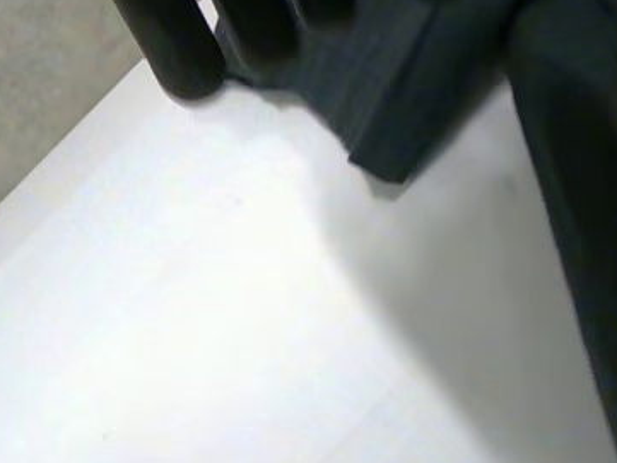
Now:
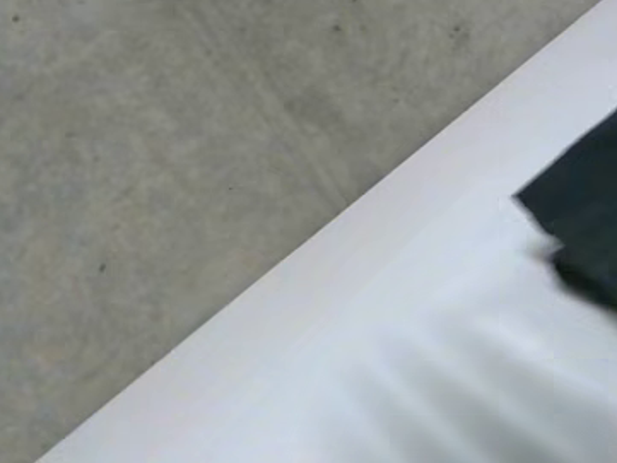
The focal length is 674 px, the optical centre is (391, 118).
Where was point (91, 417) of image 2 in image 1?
[123, 78]
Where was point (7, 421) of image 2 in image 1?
[50, 84]
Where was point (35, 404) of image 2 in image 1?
[70, 69]
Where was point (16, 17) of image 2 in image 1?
out of view
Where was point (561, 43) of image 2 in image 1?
out of view
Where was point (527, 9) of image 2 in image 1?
out of view
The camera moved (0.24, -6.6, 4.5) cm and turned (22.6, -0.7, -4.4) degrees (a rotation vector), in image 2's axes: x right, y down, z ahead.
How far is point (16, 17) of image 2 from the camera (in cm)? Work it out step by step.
Match in image 1: out of view, so can't triangulate
Depth ≈ 57.0 cm
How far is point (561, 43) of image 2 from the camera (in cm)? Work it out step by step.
Match in image 1: out of view, so can't triangulate
Depth ≈ 73.7 cm
